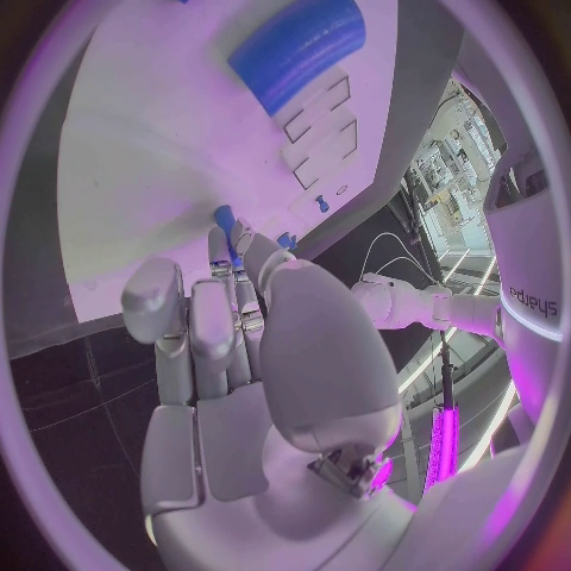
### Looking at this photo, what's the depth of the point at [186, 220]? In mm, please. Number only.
119

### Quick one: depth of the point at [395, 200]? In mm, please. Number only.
632

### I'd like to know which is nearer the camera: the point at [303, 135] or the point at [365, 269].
point at [303, 135]

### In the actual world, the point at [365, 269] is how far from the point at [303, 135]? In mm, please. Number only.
726

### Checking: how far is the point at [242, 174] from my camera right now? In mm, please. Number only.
121

